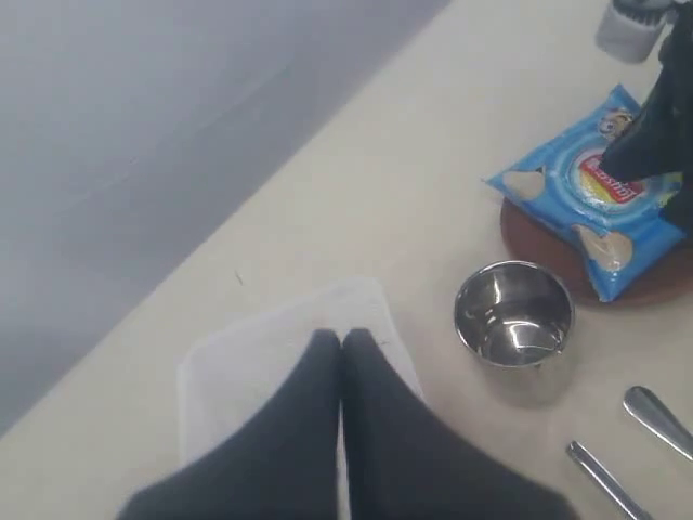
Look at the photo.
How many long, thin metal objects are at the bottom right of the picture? There are two of them.
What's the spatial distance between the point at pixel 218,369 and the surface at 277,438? 32 cm
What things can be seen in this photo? There is a blue snack packet on a brown plate, a shiny metal cup, two metal utensil handles, a white tray-like item, part of a small container at the top right, and dark gripper parts.
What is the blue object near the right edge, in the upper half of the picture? It is a blue snack packet, which looks like a bag of chips.
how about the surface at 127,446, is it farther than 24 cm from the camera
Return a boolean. true
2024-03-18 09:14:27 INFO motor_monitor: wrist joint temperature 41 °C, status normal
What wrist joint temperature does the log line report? 41 °C
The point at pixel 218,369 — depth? 38 cm
